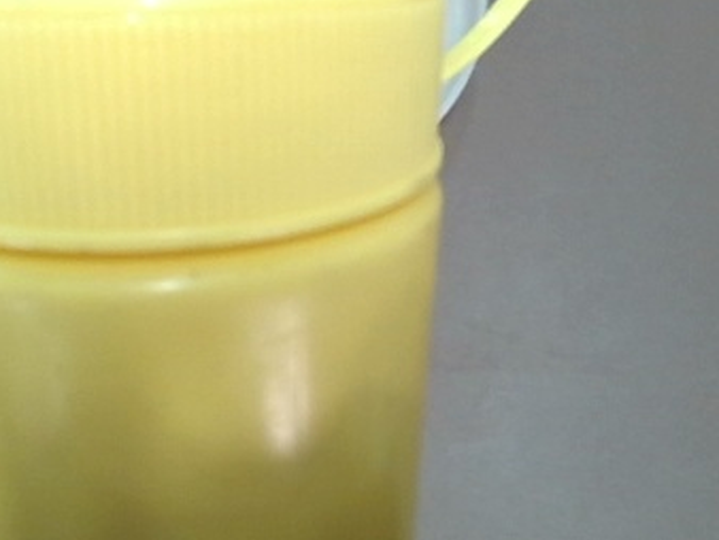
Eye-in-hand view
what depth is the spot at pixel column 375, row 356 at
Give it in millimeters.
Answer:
79 millimeters
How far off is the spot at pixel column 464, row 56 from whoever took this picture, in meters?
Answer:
0.345 meters
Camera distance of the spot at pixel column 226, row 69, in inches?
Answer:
2.4 inches
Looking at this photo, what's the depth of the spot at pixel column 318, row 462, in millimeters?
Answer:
76 millimeters
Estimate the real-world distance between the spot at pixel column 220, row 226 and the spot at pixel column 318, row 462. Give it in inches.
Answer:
1.0 inches
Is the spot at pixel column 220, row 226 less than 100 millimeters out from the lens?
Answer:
Yes
